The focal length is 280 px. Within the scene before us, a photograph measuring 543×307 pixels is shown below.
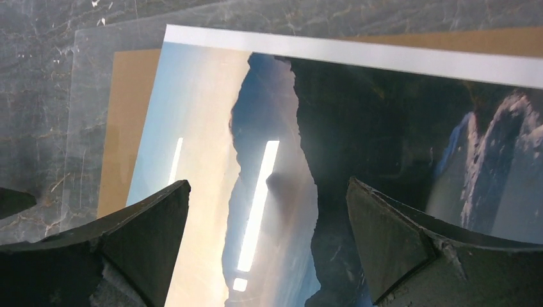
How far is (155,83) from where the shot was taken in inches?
9.71

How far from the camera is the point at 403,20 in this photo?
18.7 centimetres

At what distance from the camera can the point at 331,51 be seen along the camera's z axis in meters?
0.20

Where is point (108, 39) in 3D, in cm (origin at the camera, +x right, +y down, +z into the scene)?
(-16.2, -11.5, 27.6)

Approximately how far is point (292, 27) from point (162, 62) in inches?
4.67

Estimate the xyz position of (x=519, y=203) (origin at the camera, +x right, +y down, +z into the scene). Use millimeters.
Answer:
(144, 28, 158)

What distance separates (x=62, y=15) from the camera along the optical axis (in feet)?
0.99

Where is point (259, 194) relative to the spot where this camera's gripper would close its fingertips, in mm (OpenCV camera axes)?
(-7, 14, 59)

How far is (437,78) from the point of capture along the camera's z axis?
0.17 meters

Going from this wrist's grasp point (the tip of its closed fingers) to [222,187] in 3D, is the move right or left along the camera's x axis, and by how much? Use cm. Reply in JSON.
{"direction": "left", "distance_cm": 3.6}

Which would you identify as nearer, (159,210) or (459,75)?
(159,210)

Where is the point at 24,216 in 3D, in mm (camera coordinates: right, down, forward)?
(-270, 68, 302)

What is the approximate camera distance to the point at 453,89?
0.17 metres

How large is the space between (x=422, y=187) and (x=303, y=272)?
0.322ft

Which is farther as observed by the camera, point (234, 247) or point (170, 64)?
point (170, 64)

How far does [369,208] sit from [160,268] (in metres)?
0.09

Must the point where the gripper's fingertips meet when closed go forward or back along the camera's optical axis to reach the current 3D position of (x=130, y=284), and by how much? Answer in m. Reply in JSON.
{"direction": "back", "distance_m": 0.064}

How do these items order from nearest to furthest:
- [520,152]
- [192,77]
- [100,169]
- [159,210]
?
[159,210]
[520,152]
[192,77]
[100,169]

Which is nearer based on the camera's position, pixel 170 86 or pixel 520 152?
pixel 520 152

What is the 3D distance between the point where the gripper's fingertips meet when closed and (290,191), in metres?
0.06

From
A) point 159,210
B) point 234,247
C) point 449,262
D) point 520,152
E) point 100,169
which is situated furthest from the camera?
point 100,169

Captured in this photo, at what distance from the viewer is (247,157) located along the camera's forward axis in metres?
0.21

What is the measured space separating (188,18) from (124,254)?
22.3 centimetres

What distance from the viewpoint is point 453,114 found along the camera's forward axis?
171mm

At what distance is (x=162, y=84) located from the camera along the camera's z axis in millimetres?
244

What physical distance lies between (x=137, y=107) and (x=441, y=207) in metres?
0.25

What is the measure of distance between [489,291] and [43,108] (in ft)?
1.29
